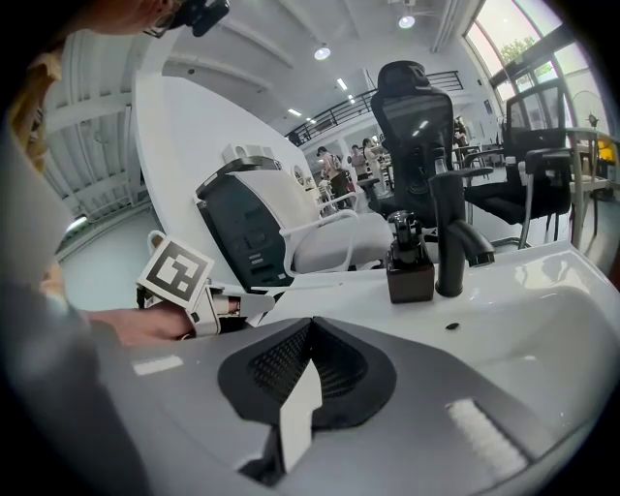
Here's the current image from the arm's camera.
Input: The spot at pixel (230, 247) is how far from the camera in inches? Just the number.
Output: 37.6
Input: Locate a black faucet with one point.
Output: (448, 237)
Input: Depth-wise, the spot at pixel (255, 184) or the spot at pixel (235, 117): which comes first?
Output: spot at pixel (255, 184)
